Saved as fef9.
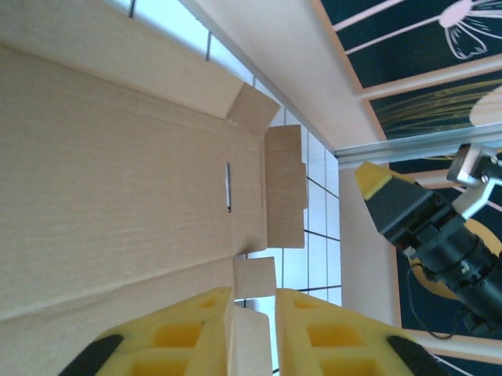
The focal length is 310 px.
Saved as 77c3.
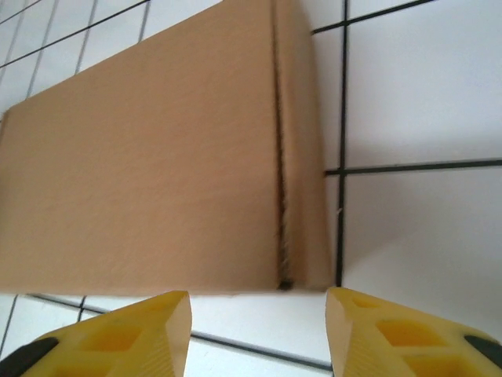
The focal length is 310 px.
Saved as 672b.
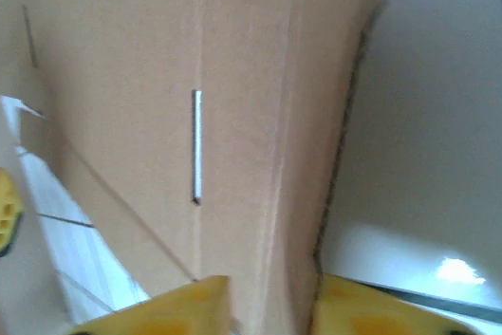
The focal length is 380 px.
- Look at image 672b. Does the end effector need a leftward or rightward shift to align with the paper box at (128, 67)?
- Confirmed: left.
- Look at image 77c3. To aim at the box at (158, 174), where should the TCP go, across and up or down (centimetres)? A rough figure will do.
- Just 5 cm left and 1 cm up.
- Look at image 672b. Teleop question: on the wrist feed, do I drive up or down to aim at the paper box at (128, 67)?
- Should be up.
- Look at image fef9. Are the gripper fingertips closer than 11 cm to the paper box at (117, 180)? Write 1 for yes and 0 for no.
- 0
